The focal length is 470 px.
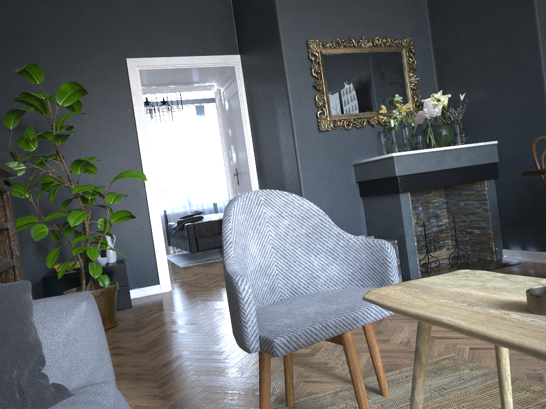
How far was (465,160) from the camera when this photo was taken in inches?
147

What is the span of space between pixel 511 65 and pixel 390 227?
153 centimetres

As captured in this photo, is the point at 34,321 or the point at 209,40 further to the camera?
the point at 209,40

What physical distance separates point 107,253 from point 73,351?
3.22 metres

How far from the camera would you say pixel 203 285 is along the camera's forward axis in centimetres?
469

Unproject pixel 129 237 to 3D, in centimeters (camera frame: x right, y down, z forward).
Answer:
(-137, 24, 453)

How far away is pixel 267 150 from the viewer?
4520mm

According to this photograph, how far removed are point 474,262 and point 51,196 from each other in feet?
10.8

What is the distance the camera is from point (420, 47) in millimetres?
4326

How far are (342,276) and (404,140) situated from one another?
2.56 m

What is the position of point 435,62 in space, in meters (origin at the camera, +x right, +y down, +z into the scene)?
(1.50, -1.38, 4.36)

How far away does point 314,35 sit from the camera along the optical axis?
3968mm

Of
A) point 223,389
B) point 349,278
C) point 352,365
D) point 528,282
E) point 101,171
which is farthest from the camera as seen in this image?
point 101,171

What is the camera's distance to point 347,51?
4.04 meters

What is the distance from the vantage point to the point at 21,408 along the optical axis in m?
0.91

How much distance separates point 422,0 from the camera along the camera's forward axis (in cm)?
434

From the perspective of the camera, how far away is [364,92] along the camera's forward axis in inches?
161

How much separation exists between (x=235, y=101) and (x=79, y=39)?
5.64ft

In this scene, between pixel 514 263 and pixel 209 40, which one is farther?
pixel 209 40

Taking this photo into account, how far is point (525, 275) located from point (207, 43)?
11.8 feet

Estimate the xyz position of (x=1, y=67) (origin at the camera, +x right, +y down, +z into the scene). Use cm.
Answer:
(-240, -128, 419)

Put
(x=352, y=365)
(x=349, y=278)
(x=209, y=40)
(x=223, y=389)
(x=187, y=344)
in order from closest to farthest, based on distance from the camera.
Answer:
(x=352, y=365)
(x=349, y=278)
(x=223, y=389)
(x=187, y=344)
(x=209, y=40)
